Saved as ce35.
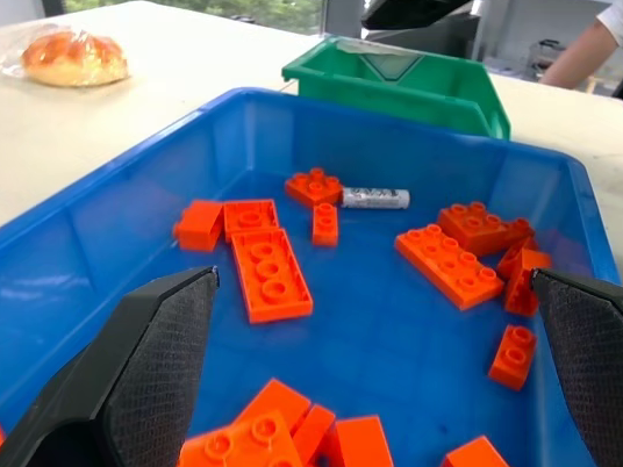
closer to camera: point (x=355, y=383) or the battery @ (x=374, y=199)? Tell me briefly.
point (x=355, y=383)

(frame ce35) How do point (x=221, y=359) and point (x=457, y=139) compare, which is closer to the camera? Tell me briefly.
Point (x=221, y=359).

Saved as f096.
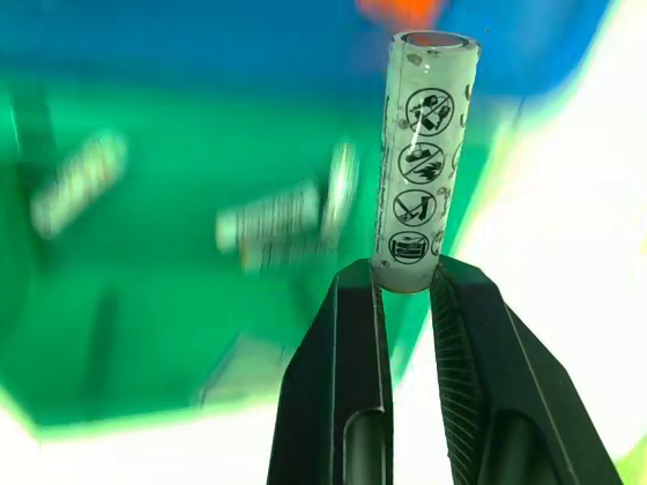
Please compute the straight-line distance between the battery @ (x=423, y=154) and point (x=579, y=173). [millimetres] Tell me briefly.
Around 189 mm, point to point.

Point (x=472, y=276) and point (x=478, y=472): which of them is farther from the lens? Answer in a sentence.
Point (x=472, y=276) is the farther one.

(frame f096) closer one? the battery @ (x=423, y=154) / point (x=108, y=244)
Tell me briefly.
The battery @ (x=423, y=154), it seems.

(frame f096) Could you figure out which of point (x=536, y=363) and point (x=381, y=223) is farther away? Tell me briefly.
Farther: point (x=381, y=223)

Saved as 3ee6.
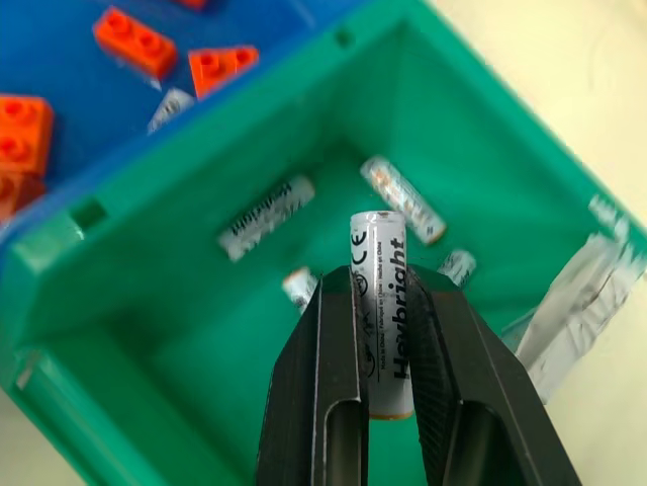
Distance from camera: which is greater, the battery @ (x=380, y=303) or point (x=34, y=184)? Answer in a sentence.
I'd go with point (x=34, y=184).

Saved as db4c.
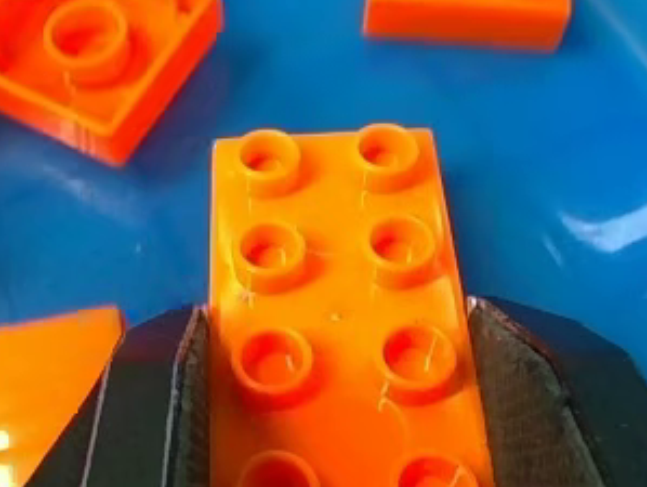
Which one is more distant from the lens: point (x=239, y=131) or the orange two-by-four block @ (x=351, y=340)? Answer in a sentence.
My answer is point (x=239, y=131).

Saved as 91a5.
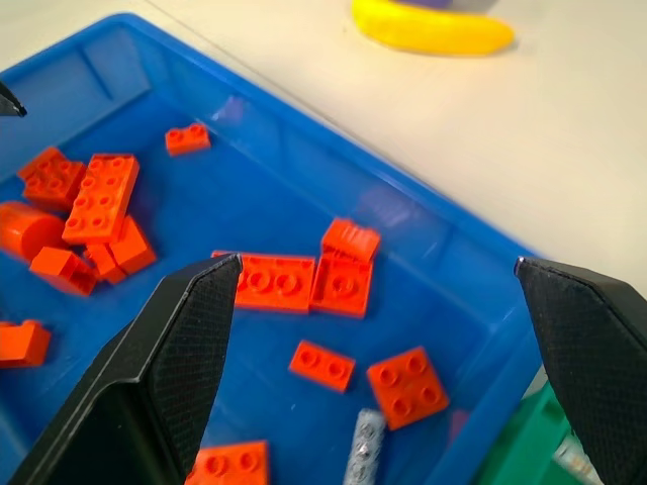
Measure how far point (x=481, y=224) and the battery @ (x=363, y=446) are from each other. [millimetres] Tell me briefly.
110 mm

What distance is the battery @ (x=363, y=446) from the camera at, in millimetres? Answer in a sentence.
Its depth is about 171 mm.

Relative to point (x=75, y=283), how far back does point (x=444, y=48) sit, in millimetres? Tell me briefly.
Close to 114 mm.

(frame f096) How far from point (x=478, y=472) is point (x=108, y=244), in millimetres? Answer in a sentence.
I'd say 150 mm.

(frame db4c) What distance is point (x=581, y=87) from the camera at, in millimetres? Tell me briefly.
Close to 144 mm.

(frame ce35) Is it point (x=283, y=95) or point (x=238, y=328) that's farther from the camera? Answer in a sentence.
Point (x=283, y=95) is further.

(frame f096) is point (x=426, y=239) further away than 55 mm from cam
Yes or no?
Yes.

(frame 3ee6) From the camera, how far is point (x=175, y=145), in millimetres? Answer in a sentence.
It's about 100 mm away.

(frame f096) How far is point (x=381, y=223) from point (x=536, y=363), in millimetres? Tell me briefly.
37 mm

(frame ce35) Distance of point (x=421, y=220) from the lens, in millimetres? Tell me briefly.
Around 295 mm.

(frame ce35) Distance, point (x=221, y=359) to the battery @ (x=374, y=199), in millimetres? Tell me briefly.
Looks like 148 mm.

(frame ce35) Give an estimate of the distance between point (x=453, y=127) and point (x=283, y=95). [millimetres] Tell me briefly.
Roughly 113 mm.

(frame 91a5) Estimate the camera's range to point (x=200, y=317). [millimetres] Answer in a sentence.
The camera is 75 mm from point (x=200, y=317).

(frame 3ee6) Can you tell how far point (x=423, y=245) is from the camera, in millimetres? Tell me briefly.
Roughly 189 mm.

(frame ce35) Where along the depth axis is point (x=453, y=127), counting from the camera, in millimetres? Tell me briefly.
Somewhere near 292 mm.

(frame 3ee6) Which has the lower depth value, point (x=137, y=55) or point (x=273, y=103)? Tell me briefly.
Looks like point (x=273, y=103).

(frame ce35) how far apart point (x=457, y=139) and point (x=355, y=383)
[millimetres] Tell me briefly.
Around 168 mm, point to point.

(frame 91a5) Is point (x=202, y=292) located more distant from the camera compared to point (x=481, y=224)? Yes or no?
No.

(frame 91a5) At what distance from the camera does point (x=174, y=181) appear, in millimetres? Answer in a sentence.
It's about 269 mm away.

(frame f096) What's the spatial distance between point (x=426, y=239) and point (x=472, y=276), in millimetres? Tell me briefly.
Approximately 11 mm.

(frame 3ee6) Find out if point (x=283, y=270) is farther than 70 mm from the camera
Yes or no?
Yes.

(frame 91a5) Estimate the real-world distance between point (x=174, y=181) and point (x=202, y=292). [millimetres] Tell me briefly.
Close to 213 mm.

